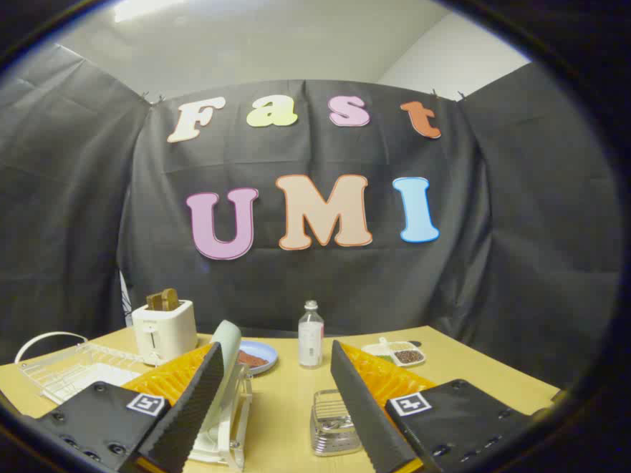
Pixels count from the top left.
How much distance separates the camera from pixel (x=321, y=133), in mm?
973 millimeters
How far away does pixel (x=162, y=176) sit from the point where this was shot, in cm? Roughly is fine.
86 centimeters
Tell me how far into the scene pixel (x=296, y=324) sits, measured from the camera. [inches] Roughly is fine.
35 inches
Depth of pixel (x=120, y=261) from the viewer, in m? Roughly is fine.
0.78 meters
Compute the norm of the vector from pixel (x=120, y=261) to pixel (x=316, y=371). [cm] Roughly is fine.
96 centimeters
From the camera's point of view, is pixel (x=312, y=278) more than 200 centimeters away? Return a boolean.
false
